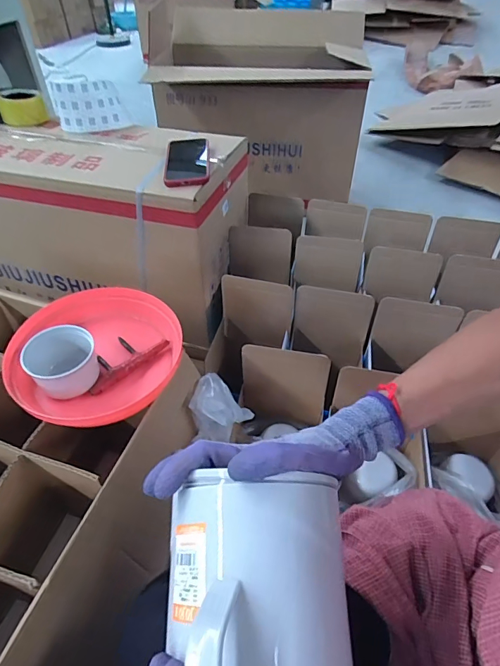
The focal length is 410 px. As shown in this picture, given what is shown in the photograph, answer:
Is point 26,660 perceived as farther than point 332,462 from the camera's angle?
Yes

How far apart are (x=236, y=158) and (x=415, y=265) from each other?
425 millimetres

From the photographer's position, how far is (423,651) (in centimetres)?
36.4

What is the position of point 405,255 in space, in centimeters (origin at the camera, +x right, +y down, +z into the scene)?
(30.4, -15.2, 79.8)

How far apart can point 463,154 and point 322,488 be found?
7.077 feet

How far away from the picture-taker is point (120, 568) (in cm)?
48.4

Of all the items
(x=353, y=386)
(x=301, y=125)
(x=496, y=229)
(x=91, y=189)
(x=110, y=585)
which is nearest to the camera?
(x=110, y=585)

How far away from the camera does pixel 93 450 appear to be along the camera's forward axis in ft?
2.24

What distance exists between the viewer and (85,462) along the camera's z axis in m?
0.67

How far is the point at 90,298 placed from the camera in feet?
2.09

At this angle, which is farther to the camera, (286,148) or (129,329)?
(286,148)

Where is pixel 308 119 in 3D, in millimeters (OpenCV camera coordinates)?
(203, -739, 1417)

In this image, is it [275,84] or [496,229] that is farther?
[275,84]

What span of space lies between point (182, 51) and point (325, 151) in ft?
2.20

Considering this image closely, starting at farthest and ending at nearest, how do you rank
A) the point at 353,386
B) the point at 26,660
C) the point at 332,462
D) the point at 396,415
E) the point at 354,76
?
the point at 354,76, the point at 353,386, the point at 26,660, the point at 396,415, the point at 332,462

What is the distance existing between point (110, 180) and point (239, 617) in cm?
72.7

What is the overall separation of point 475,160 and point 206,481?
2.15 meters

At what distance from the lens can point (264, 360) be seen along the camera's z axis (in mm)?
636

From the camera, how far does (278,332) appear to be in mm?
810

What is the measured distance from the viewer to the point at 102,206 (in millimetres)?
769

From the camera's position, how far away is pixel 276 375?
65.8cm

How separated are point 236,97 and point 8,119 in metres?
0.74

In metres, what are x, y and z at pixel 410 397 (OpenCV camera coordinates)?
(0.131, 0.053, 0.336)
